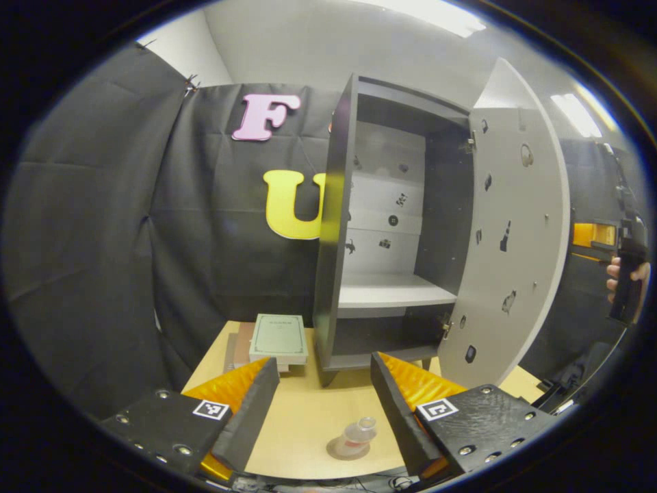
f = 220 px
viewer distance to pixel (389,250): 0.801m.
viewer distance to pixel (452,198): 0.611m.
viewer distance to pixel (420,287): 0.652m.
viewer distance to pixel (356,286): 0.630m.
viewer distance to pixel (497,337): 0.347m.
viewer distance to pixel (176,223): 0.792m.
